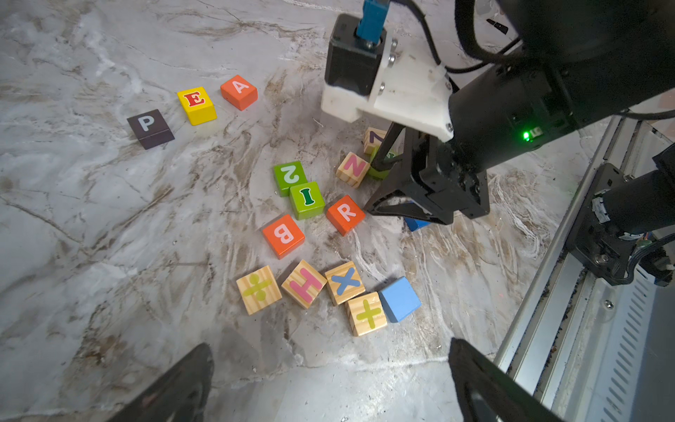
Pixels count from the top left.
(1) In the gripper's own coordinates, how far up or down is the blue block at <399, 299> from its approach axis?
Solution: Shift 7.5 centimetres down.
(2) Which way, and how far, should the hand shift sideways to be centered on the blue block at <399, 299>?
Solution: Something like 6.2 centimetres to the right.
